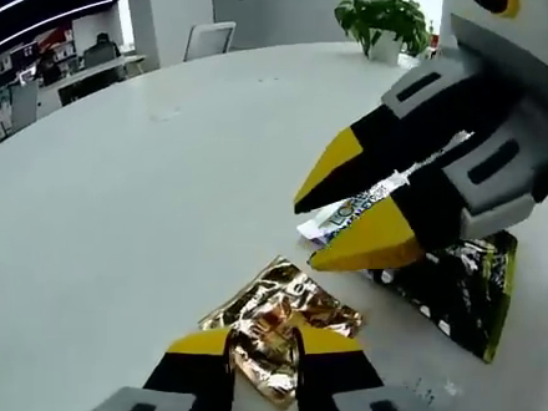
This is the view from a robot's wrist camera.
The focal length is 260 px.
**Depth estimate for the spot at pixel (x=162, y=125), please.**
34.8 centimetres

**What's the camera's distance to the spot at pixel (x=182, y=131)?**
32.3 centimetres

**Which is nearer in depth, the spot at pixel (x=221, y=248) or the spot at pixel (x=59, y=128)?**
the spot at pixel (x=221, y=248)

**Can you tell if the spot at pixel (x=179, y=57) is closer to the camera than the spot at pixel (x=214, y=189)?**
no

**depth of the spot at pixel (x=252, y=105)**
38.4 centimetres

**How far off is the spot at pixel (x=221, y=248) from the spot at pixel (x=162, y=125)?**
26.3 centimetres

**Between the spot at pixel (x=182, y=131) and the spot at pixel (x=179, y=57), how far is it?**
260.7 centimetres

